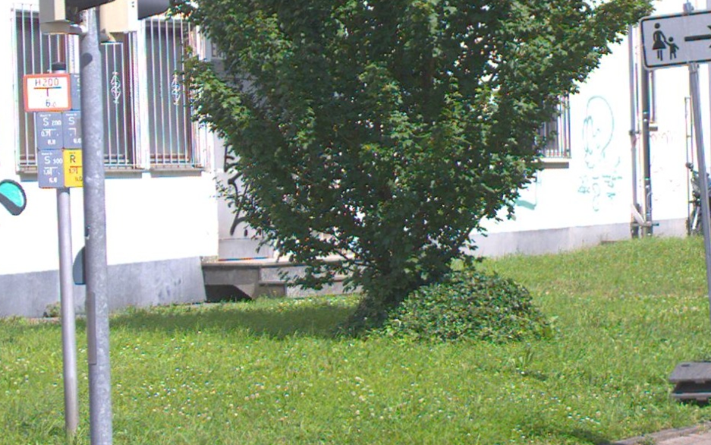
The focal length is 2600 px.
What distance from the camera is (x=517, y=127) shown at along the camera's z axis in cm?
1906

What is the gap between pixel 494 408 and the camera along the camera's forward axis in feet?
49.9

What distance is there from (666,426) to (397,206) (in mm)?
5120

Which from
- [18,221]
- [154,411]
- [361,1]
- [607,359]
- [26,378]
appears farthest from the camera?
[18,221]

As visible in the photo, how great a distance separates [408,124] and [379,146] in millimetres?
674

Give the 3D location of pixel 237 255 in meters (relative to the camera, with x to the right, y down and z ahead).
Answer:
(-1.23, 0.34, 27.18)

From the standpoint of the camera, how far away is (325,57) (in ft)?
63.3

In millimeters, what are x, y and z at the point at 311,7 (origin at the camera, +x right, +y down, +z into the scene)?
(-330, -1604, 19475)

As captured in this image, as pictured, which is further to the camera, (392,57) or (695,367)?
(392,57)

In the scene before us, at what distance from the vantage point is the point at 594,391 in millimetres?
16393

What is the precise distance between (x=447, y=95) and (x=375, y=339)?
1977 mm

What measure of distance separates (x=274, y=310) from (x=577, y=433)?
29.4ft

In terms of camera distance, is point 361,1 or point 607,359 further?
point 361,1

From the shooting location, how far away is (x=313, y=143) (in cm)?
2018

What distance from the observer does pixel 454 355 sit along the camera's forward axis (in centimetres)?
1799

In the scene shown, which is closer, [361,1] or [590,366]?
[590,366]

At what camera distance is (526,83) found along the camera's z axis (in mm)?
18862

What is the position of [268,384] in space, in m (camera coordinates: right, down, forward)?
(-0.55, 1.01, 16.35)

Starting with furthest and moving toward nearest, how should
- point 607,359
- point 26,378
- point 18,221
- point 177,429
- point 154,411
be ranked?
point 18,221 → point 607,359 → point 26,378 → point 154,411 → point 177,429

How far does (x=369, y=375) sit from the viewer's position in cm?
1671

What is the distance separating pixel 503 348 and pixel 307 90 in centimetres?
244

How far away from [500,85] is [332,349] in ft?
7.75

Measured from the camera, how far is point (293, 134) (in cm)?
1945
